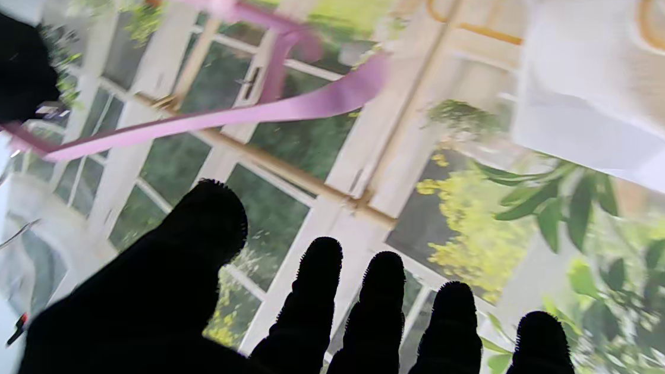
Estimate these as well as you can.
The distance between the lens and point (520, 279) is 0.437 meters.
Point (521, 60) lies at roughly 0.468 meters from the camera.
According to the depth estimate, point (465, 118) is 0.495 meters from the camera.
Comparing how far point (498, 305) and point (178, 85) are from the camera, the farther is point (178, 85).
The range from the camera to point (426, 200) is 0.507 meters.
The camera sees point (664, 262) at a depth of 0.381 meters.
